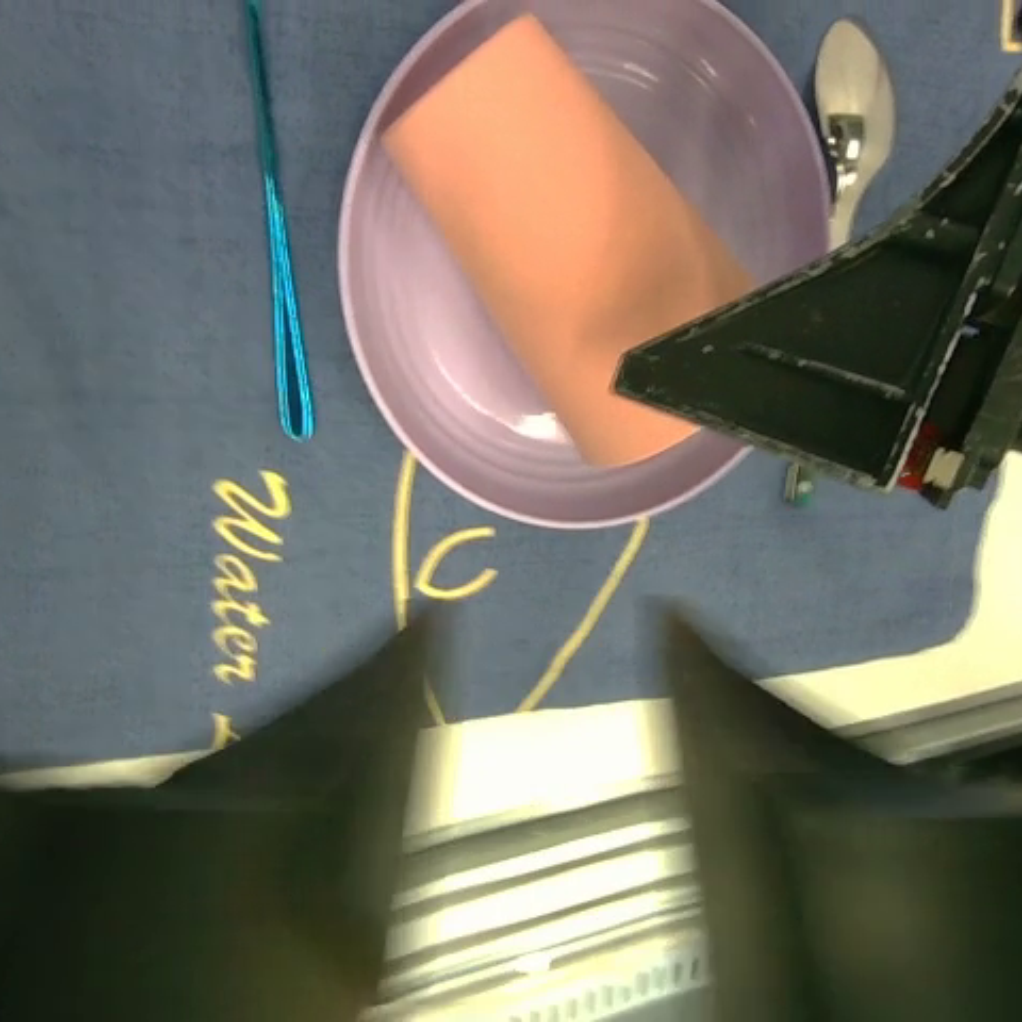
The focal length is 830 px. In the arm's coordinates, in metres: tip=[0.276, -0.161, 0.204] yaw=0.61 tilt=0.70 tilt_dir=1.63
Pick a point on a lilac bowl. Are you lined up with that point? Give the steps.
Lilac bowl: pixel (684, 73)
Spot straight below the gripper: (353, 437)
Error right in the image ≈ 0.129 m
Error up in the image ≈ 0.131 m
Image right, in the arm's axes = (cos(yaw), sin(yaw)) = (cos(0.61), sin(0.61)) = (0.820, 0.573)
Image up, in the arm's axes = (-sin(yaw), cos(yaw)) = (-0.573, 0.820)
Move = error right * image right + error up * image up = 0.129 * (0.820, 0.573) + 0.131 * (-0.573, 0.820) = (0.031, 0.181) m
New position = tip + move = (0.276, -0.161) + (0.031, 0.181) = (0.307, 0.020) m
Distance to move = sqrt(0.031^2 + 0.181^2) = 0.184 m
Lined up (within 0.02 m)? 0.184 >= 0.02, so no
